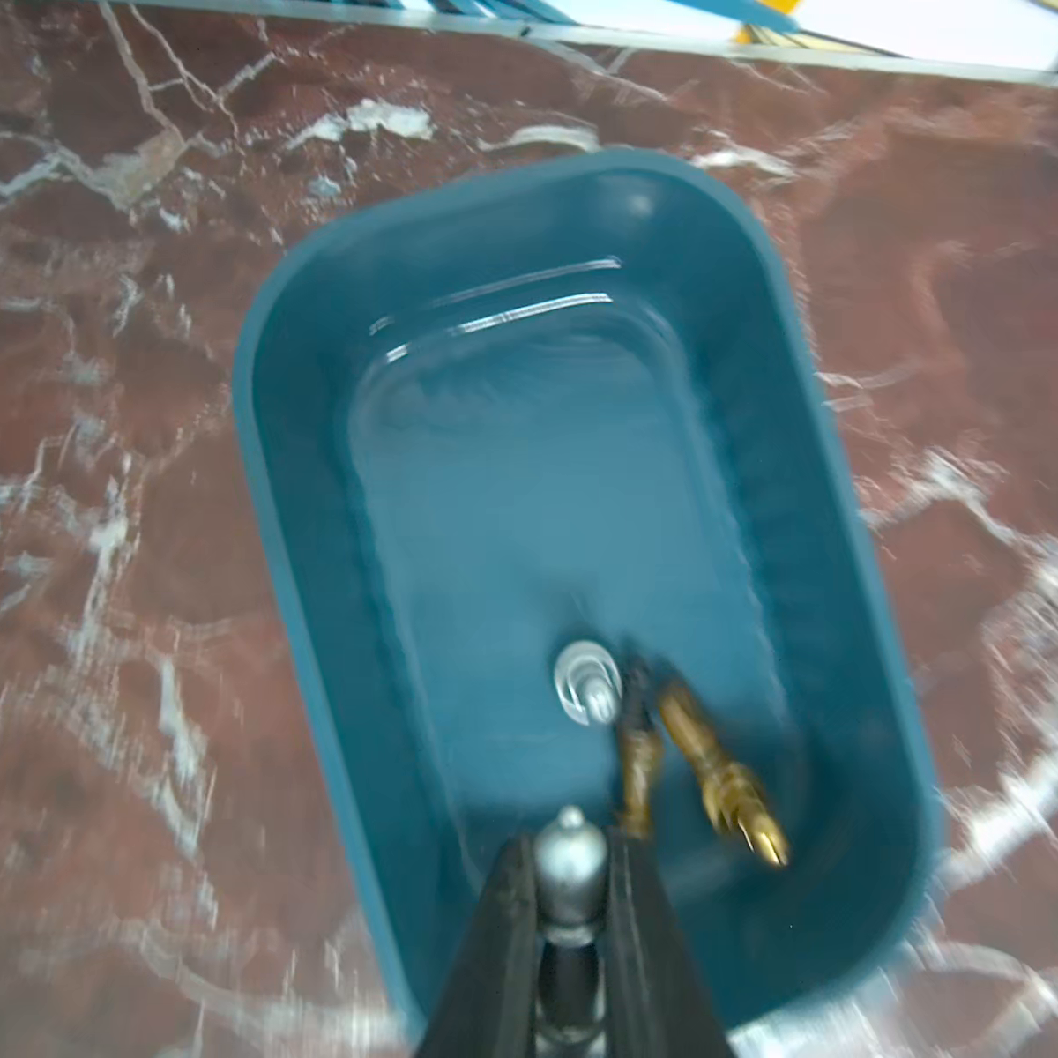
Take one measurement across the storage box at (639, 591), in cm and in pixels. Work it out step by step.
Physical span ~ 16.6 cm
Opposite edges: (301, 688), (864, 528)
Apparent span = sqrt((864 - 301)**2 + (688 - 528)**2) = 585 px
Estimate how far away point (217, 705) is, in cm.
22.0
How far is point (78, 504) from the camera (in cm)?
21.9
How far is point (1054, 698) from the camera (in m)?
0.25
